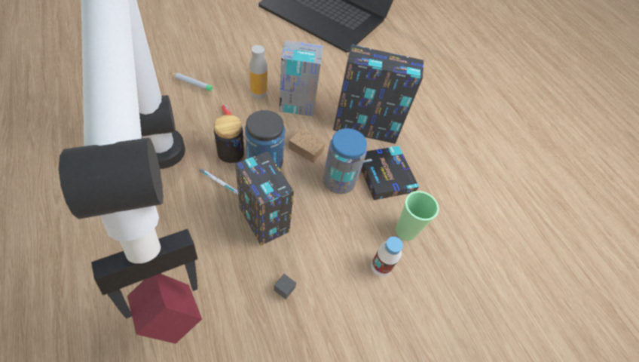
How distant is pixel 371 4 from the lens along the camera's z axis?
50.87 inches

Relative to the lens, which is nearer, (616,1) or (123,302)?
(123,302)

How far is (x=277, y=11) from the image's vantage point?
1240 millimetres

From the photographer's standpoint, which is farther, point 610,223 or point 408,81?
point 610,223

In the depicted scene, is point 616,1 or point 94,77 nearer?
point 94,77

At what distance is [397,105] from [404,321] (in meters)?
0.460

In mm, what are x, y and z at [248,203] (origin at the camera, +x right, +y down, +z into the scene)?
(-134, 42, 740)

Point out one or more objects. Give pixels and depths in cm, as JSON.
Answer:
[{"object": "block", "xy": [285, 286], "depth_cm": 72.3}, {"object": "pen", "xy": [218, 181], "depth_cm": 86.2}, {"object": "box", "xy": [388, 173], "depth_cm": 90.3}]

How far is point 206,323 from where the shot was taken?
2.290 ft

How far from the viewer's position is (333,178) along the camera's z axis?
0.842 metres

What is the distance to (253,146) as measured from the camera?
812 mm

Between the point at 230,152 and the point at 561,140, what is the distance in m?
0.875

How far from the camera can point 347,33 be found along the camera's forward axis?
121.6 cm

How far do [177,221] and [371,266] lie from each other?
1.325 feet

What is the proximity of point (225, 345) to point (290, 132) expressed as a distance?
507 mm

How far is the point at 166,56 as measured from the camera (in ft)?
3.546

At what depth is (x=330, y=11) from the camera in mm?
1271

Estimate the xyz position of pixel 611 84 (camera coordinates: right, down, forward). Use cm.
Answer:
(91.8, -30.4, 124.0)
